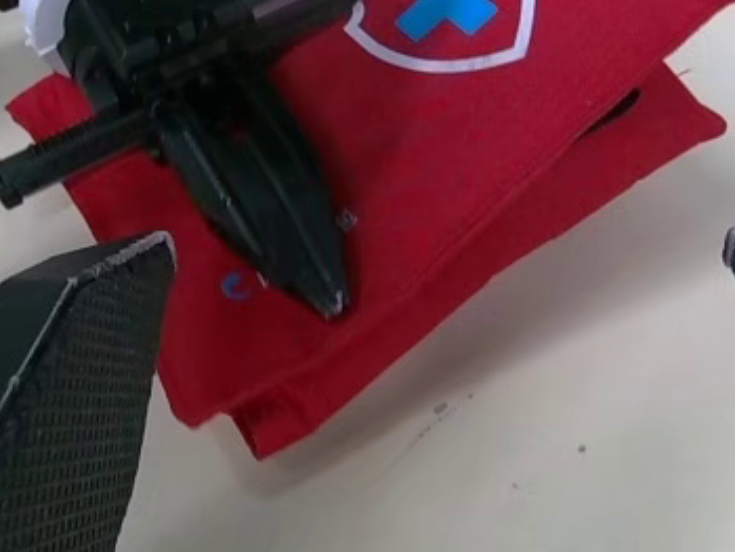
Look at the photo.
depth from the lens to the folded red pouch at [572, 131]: 21.2 cm
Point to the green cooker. No green cooker in this image
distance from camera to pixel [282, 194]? 20.6 cm
